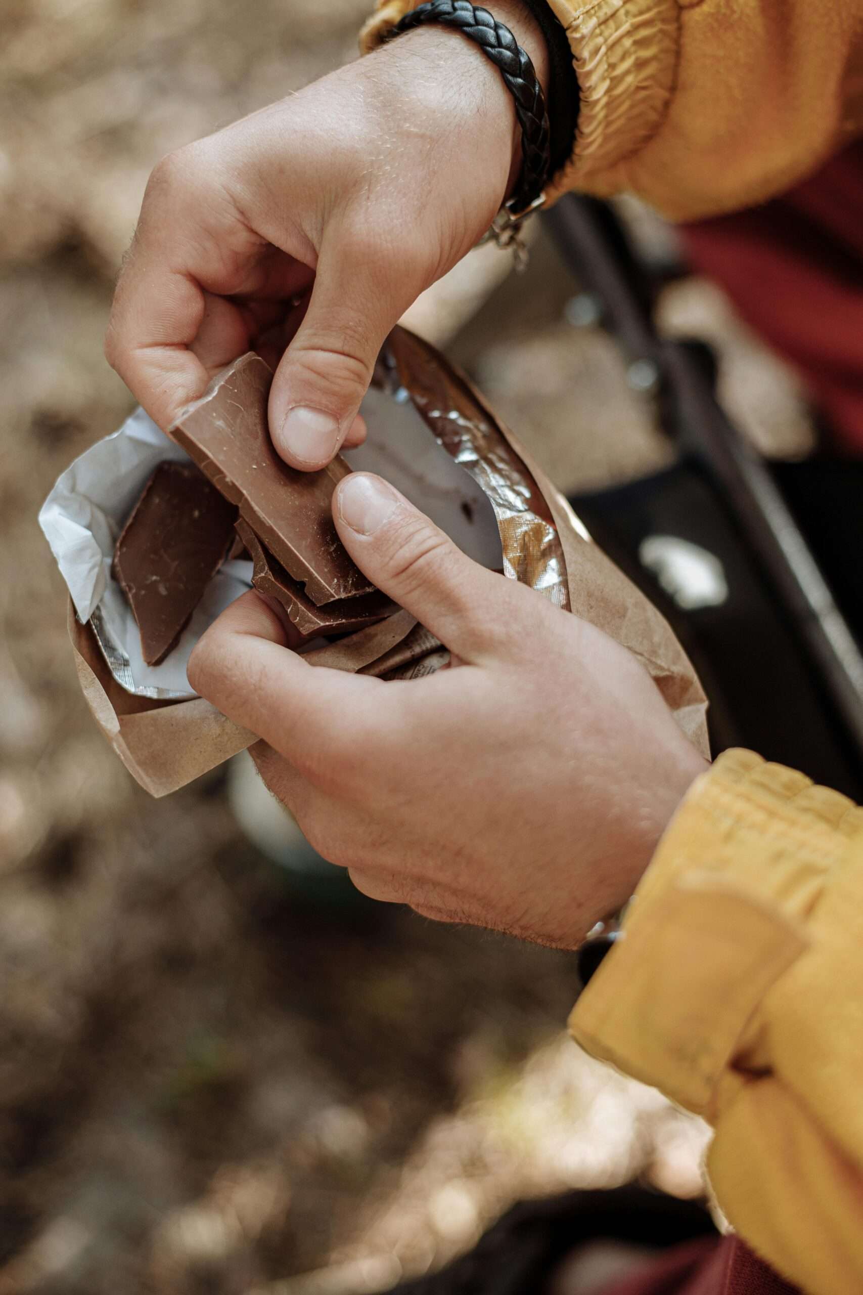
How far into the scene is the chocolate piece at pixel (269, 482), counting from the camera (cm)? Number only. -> 26.8
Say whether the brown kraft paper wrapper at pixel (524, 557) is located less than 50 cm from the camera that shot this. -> yes
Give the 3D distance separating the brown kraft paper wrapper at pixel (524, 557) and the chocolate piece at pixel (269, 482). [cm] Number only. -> 7.0
